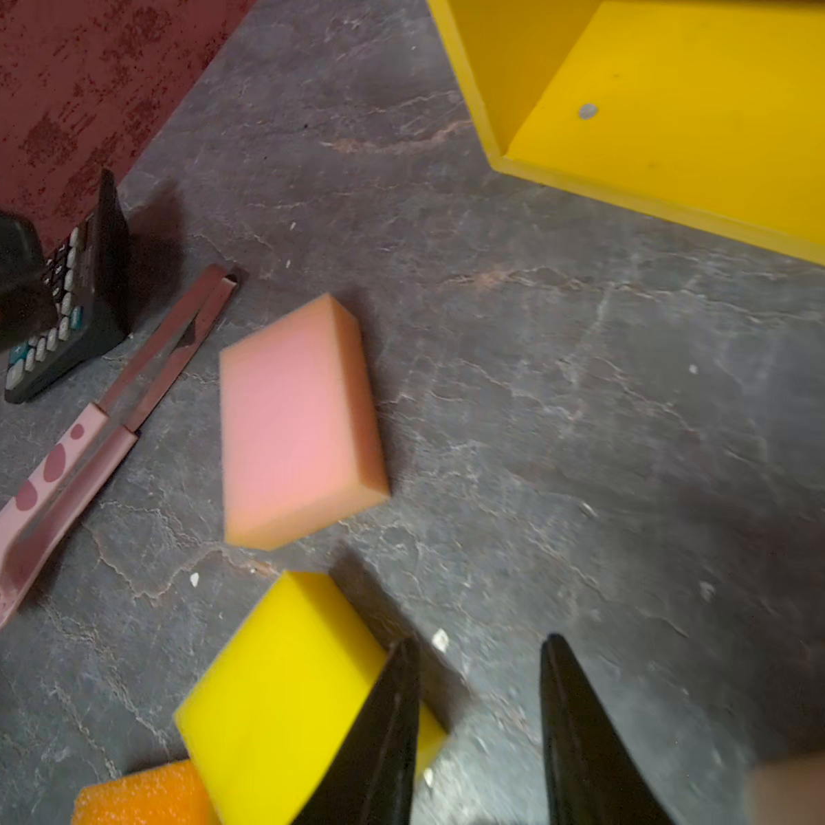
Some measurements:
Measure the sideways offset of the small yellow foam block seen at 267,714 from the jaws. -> 7.5 centimeters left
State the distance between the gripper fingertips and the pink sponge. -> 14.0 centimeters
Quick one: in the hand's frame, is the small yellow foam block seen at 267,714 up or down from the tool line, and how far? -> 9.1 centimeters down
